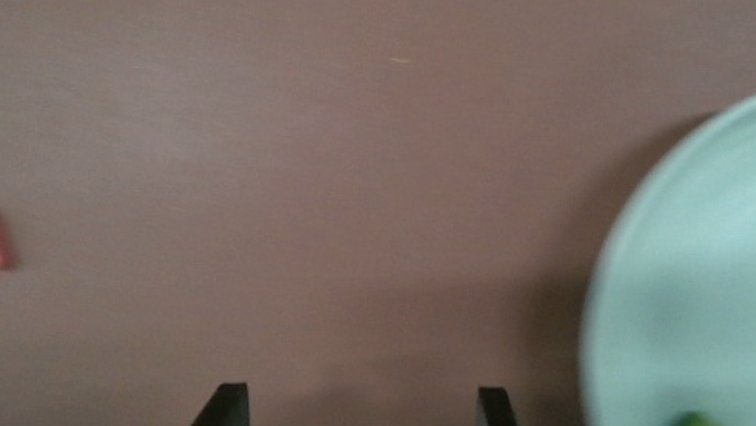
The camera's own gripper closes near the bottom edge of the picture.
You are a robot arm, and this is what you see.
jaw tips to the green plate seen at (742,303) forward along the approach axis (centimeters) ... 6
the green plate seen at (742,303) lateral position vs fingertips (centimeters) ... 14 right
